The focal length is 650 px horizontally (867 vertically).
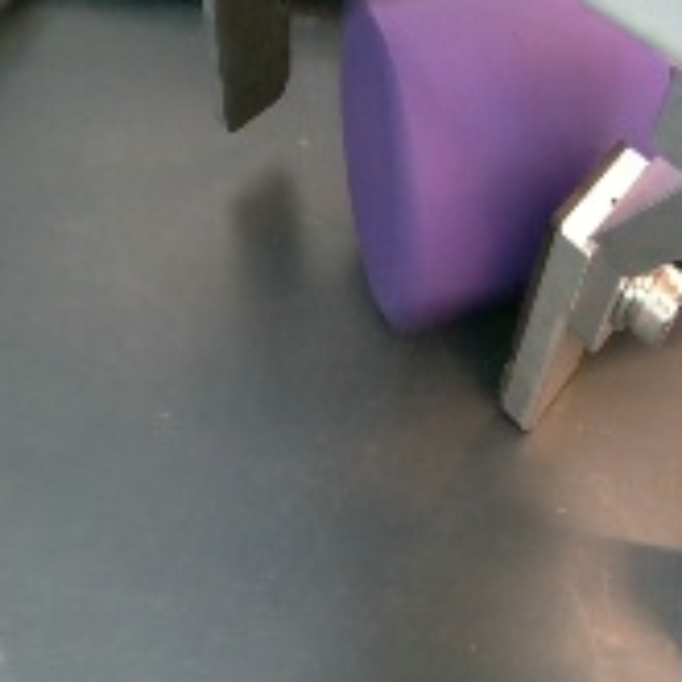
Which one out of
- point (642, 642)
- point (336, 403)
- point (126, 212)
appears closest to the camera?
point (642, 642)

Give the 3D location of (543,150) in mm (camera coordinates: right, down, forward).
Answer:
(36, -26, 117)

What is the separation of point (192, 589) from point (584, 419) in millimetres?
80

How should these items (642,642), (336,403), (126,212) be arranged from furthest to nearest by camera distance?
(126,212) → (336,403) → (642,642)

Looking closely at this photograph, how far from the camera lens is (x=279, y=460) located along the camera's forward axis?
127 millimetres

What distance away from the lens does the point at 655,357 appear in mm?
139

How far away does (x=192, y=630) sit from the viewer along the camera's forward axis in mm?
109

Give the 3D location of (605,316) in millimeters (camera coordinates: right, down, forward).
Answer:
(47, -3, 116)

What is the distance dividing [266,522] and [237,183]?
0.079 metres

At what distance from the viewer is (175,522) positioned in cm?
12.0

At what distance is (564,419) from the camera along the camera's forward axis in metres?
0.131

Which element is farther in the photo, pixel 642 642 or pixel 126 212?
pixel 126 212

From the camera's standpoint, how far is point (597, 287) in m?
0.114

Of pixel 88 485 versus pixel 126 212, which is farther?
pixel 126 212

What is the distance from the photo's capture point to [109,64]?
0.681 feet

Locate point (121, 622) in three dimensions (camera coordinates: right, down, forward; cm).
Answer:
(-3.7, 3.6, 11.0)

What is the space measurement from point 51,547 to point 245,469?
0.037 m

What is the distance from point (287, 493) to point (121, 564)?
0.031 m

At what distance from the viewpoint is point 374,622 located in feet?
0.358

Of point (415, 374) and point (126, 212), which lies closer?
point (415, 374)

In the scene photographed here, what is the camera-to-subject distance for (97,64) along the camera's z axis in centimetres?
20.8

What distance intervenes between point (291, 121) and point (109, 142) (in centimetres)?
5.2

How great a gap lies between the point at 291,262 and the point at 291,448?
4.2 cm
